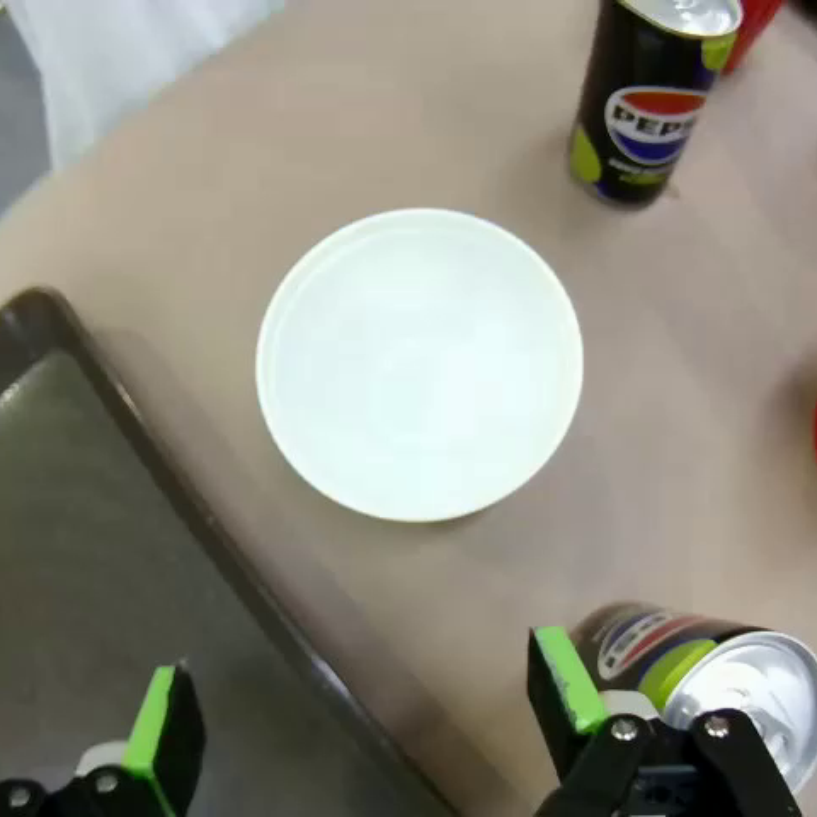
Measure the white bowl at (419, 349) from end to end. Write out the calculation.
Real size ≈ 11.0 cm
Edges: (257, 365), (581, 365)
Size in pixels = 581 − 257 = 324 px
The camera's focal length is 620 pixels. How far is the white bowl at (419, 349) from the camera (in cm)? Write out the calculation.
Depth = focal length × real size ÷ size in pixels = 620 × 11.0 ÷ 324 = 21.0 cm
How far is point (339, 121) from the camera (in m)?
0.292
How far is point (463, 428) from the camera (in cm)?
20.0
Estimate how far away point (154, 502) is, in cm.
25.7
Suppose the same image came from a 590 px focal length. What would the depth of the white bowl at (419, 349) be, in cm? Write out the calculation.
Depth = focal length × real size ÷ size in pixels = 590 × 11.0 ÷ 324 = 20.0 cm
